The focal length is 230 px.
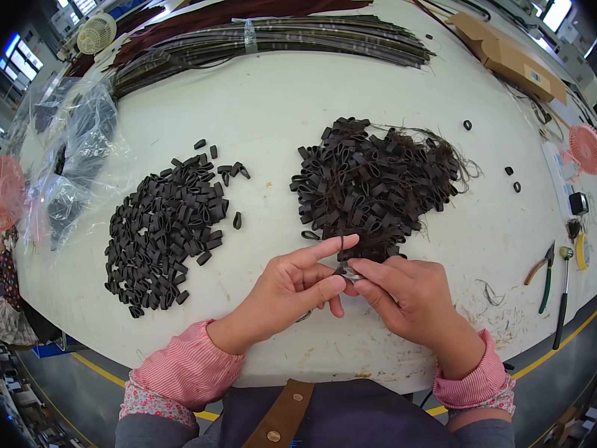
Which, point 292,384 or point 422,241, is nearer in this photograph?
point 292,384

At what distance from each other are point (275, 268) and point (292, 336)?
113mm

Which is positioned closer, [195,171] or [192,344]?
[192,344]

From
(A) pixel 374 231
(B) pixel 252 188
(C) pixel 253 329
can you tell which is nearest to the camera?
(C) pixel 253 329

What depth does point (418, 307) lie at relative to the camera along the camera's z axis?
175mm

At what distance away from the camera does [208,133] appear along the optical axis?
1.166 feet

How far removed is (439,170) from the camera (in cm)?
27.9

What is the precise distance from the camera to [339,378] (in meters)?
0.25

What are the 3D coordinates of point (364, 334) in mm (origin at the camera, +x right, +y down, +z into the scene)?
(84, 143, 262)

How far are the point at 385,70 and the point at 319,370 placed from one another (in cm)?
54.8

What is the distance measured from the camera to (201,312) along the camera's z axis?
28.2 cm

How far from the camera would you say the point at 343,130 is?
31.7 centimetres

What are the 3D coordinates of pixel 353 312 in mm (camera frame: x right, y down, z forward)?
(69, 112, 271)

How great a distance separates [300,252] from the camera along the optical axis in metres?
0.22

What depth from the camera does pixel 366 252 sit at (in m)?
0.26

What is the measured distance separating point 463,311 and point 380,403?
183mm

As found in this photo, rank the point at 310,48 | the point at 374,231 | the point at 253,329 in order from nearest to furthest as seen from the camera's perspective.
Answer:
the point at 253,329 → the point at 374,231 → the point at 310,48

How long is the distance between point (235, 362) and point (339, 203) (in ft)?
0.75

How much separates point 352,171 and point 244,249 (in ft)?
0.58

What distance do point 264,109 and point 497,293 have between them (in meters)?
0.51

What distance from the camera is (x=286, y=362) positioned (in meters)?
0.26

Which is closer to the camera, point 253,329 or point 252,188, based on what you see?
point 253,329

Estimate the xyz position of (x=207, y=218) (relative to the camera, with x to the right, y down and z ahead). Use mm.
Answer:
(-124, -8, 296)
